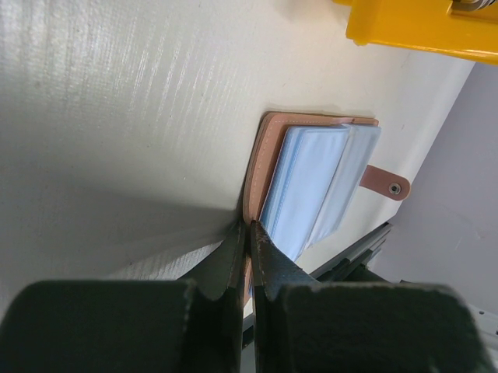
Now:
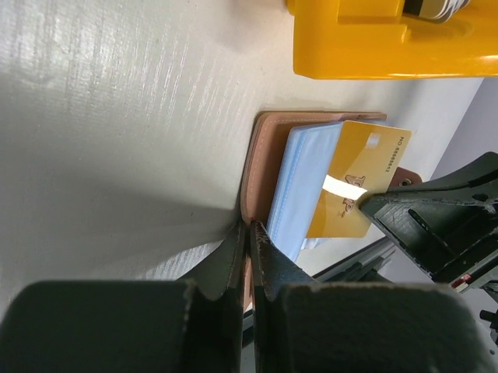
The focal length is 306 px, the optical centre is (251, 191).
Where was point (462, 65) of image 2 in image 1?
moved
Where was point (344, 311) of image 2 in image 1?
on the gripper
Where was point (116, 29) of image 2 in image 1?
moved
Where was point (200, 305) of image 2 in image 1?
on the gripper
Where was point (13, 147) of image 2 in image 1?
out of view
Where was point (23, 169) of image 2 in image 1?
out of view
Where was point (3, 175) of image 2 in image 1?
out of view
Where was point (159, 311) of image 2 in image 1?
on the gripper
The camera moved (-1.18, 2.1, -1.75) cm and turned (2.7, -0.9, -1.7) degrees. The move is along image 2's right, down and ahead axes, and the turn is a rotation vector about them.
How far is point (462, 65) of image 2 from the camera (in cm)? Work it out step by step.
In image 1: it moved, so can't triangulate
Depth by eye ≈ 8.3 cm
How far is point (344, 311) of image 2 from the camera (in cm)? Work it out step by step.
In image 1: it moves with the camera, so can't triangulate
Depth by eye ≈ 3.1 cm
